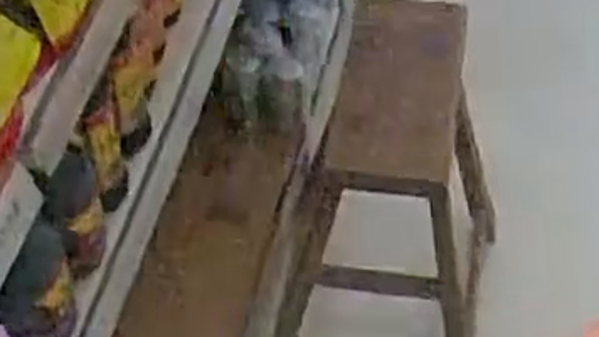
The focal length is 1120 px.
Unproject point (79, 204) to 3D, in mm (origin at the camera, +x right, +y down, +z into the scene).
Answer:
(-223, 37, 1132)

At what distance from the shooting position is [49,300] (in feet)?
3.331

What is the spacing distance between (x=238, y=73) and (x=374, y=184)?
45.6cm

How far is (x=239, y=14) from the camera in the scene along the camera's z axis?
1611 mm

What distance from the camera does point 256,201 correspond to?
1.752 meters

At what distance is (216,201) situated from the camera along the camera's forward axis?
5.639 ft

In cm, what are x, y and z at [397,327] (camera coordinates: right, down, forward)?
(17.7, 28.7, 205.1)

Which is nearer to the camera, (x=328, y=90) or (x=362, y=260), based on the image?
(x=362, y=260)

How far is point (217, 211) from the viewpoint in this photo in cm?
172.3

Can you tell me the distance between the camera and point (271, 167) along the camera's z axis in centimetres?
174.9

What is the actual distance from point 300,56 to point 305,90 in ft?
0.177

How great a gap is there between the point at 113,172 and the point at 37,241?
165mm

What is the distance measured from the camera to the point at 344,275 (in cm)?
143.3

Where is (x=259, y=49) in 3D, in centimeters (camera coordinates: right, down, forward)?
(-5.9, -17.7, 166.2)

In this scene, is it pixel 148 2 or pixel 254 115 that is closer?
pixel 148 2

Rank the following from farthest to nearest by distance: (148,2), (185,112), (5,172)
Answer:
(185,112) > (148,2) > (5,172)

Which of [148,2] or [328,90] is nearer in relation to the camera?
[148,2]

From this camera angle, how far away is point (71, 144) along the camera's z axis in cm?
108.6

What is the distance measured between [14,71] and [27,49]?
22mm

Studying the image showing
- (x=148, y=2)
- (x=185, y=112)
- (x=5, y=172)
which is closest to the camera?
(x=5, y=172)

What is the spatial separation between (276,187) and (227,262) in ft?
0.463

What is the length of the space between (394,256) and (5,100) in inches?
25.86

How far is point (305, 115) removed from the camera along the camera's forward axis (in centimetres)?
175.8
